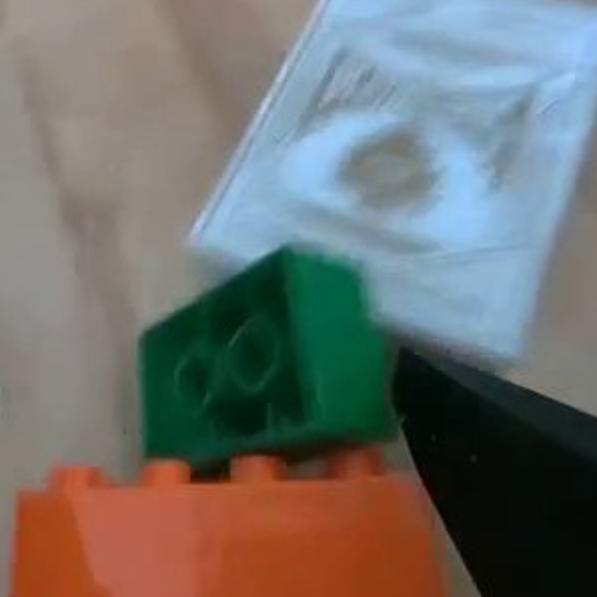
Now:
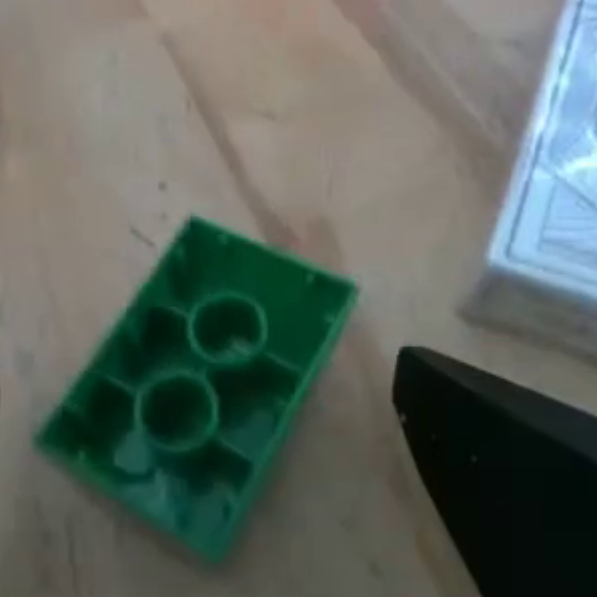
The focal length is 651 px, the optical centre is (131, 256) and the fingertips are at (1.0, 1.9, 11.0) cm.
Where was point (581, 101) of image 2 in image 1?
[294, 106]
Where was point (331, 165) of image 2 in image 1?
[128, 154]
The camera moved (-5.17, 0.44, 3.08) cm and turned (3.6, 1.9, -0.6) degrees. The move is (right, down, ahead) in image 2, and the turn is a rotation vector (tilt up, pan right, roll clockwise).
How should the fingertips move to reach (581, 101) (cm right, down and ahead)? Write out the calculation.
In image 1: (294, 106)
Lens distortion: small
Corrected for the turn = (294, 106) rotated by (-3.6, -1.9, 0.6) degrees = (271, 151)
Disparity in x = 271 - 581 = -310 px
Pixels from centre = 271 - 131 = 140 px
Depth = (focal length * move right - pixels from centre * move ahead) / disparity = (651 * (-5.17) - 140 * 3.08) / (-310) = (-3365.67 - 431.2) / (-310) = -3796.87 / (-310) = 12.2 cm
Right of the camera = (x - centre x) * depth / focal length = (581 - 131) * 12.2 / 651 = 8.4 cm
Down from the camera = (y - centre y) * depth / focal length = (101 - 256) * 12.2 / 651 = -2.9 cm
Offset = (right, down, depth) - fingertips = (8.4, -2.9, 12.2) - (1.0, 1.9, 11.0) = (7.4, -4.8, 1.2) cm
If I closed now, would that point be between the fingertips? no
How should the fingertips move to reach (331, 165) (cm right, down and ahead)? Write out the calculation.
In image 1: (128, 154)
Lens distortion: small
Corrected for the turn = (128, 154) rotated by (-3.6, -1.9, 0.6) degrees = (107, 195)
Disparity in x = 107 - 331 = -224 px
Pixels from centre = 107 - 131 = -24 px
Depth = (focal length * move right - pixels from centre * move ahead) / disparity = (651 * (-5.17) - (-24) * 3.08) / (-224) = (-3365.67 - (-73.92)) / (-224) = -3291.75 / (-224) = 14.7 cm
Right of the camera = (x - centre x) * depth / focal length = (331 - 131) * 14.7 / 651 = 4.5 cm
Down from the camera = (y - centre y) * depth / focal length = (165 - 256) * 14.7 / 651 = -2.1 cm
Offset = (right, down, depth) - fingertips = (4.5, -2.1, 14.7) - (1.0, 1.9, 11.0) = (3.5, -4.0, 3.7) cm
If I closed now, would that point be between the fingertips? no
